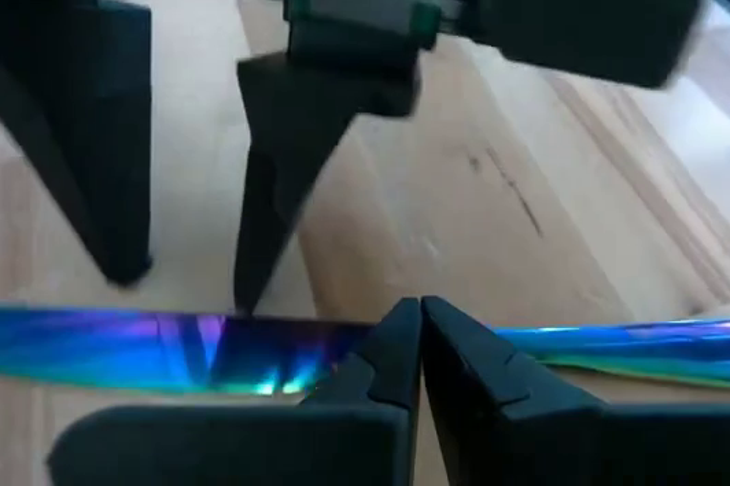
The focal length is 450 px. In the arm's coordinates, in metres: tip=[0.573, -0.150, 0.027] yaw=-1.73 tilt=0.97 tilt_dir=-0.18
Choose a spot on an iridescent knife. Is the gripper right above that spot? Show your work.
Iridescent knife: pixel (87, 348)
Spot straight below the gripper: (420, 346)
Error right in the picture ~ -0.086 m
Error up in the picture ~ -0.004 m
Picture right, in the arm's axes = (cos(yaw), sin(yaw)) = (cos(-1.73), sin(-1.73)) = (-0.159, -0.987)
Picture up, in the arm's axes = (-sin(yaw), cos(yaw)) = (0.987, -0.159)
Move = error right * picture right + error up * picture up = -0.086 * (-0.159, -0.987) + (-0.004) * (0.987, -0.159) = (0.010, 0.086) m
New position = tip + move = (0.573, -0.150) + (0.010, 0.086) = (0.583, -0.064) m
Distance to move = sqrt(0.010**2 + 0.086**2) = 0.087 m
Lined up (within 0.02 m)? 0.087 >= 0.02, so no
